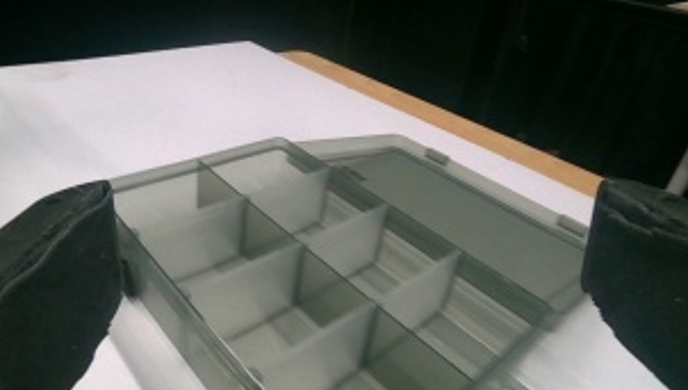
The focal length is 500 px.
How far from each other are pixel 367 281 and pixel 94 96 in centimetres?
32.5

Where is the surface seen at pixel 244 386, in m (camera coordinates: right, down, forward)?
(-0.035, 0.067, 0.176)

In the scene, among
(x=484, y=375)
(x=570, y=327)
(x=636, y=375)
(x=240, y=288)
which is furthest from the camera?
(x=570, y=327)

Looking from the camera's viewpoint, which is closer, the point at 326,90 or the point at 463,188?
the point at 463,188

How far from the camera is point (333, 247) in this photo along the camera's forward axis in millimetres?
258

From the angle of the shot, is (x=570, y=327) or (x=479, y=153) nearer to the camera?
(x=570, y=327)

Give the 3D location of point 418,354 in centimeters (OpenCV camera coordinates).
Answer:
(2.9, 6.3, 20.3)

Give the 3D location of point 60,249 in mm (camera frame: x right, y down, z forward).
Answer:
(-40, 8, 67)

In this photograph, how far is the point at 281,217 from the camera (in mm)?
292

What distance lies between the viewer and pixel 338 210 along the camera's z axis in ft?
1.047

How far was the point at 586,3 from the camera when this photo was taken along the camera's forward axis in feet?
3.659

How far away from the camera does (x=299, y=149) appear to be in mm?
325

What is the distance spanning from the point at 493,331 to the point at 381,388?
6.7cm

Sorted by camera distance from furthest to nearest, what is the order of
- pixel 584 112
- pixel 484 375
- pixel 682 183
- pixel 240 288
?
1. pixel 584 112
2. pixel 682 183
3. pixel 240 288
4. pixel 484 375

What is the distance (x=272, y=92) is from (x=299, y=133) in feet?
0.334

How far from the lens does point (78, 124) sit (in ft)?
1.284

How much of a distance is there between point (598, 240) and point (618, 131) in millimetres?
2008

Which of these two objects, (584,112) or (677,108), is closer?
(677,108)

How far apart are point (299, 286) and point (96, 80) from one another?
35.7cm

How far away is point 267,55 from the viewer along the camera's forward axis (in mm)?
630

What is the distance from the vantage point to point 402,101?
1.991 ft

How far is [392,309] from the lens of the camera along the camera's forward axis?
22.7 centimetres

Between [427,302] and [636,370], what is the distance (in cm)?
11.6
